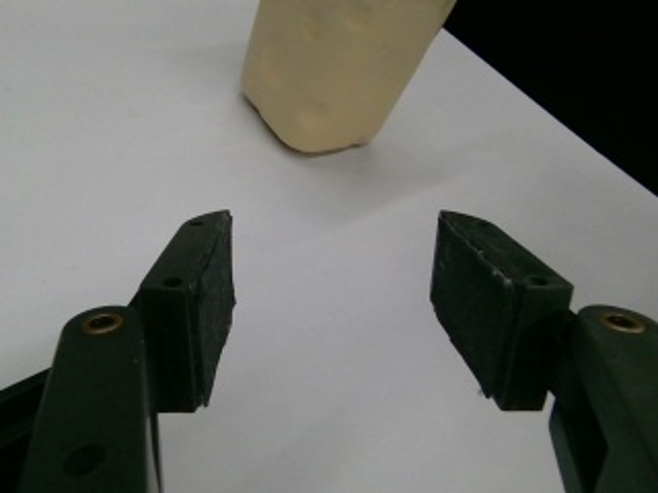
in the picture how much farther away the spot at pixel 284,263 is than the spot at pixel 204,251 -> 0.137 meters
Let me know the depth of the spot at pixel 393,266. -> 0.253 meters
Is the spot at pixel 5,214 in excess of 0.3 meters from the lens? -> nope
From this vantage point, how far off is the spot at pixel 441,350? -> 0.228 meters
Of the spot at pixel 9,292 and the spot at pixel 142,381, which sits deeper in the scene? -> the spot at pixel 9,292
